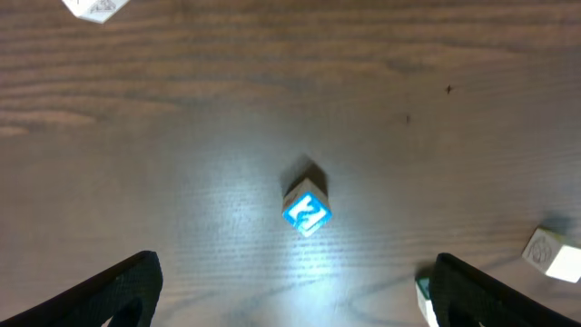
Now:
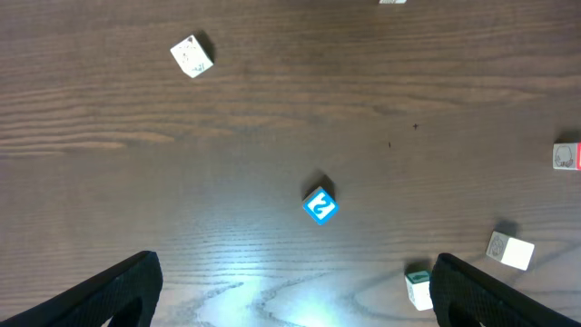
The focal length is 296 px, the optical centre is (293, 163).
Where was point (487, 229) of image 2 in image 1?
[530, 225]
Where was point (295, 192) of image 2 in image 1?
[274, 186]
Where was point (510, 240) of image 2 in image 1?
[563, 248]
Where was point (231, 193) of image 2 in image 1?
[187, 190]
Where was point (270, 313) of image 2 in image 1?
[253, 323]
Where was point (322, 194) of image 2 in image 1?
[308, 198]
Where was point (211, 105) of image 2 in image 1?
[138, 67]
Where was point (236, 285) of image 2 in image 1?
[207, 295]
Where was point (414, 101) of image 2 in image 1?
[451, 49]
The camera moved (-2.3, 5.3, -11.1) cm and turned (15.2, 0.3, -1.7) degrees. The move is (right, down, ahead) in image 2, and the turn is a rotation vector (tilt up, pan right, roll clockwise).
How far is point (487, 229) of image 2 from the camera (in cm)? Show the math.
Same point in image 1: (530, 225)
Lens distortion: small
Without the rotation = (530, 225) rotated by (-15.2, -0.3, 1.7) degrees = (548, 322)
Shift in y = 322 - 229 = 93 px
Pixels from centre = 322 - 163 = 159 px
Depth = (focal length × move down - pixels from centre × move ahead) / shift = (296 × 5.3 - 159 × (-11.1)) / 93 = (1568.8 - (-1764.9)) / 93 = 3333.7 / 93 = 35.8 cm
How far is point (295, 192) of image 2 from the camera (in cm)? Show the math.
Same point in image 1: (274, 186)
Lens distortion: small
Without the rotation = (274, 186) rotated by (-15.2, -0.3, 1.7) degrees = (269, 268)
Shift in y = 268 - 192 = 76 px
Pixels from centre = 268 - 163 = 105 px
Depth = (focal length × move down - pixels from centre × move ahead) / shift = (296 × 5.3 - 105 × (-11.1)) / 76 = (1568.8 - (-1165.5)) / 76 = 2734.3 / 76 = 36.0 cm
